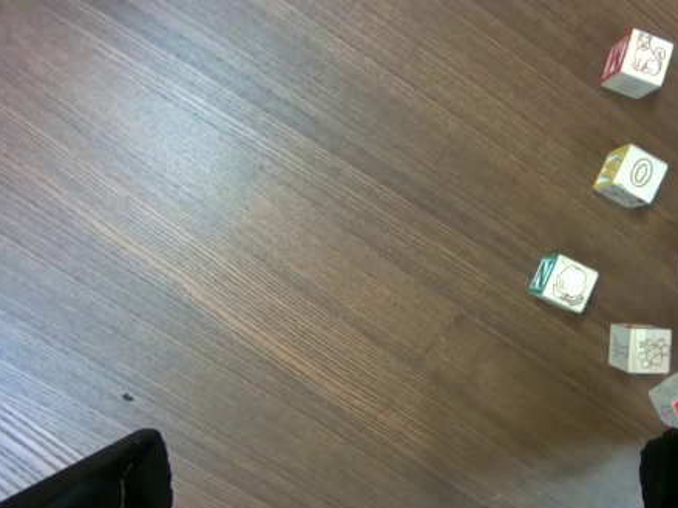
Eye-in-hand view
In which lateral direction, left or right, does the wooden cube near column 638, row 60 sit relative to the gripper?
right
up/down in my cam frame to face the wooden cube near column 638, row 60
up
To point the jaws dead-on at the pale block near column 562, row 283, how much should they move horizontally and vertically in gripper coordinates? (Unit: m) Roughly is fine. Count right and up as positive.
(0.10, -0.08)
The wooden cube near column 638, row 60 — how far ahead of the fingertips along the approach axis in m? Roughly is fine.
0.29
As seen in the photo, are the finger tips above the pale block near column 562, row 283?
no
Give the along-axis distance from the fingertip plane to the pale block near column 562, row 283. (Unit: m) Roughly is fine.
0.22
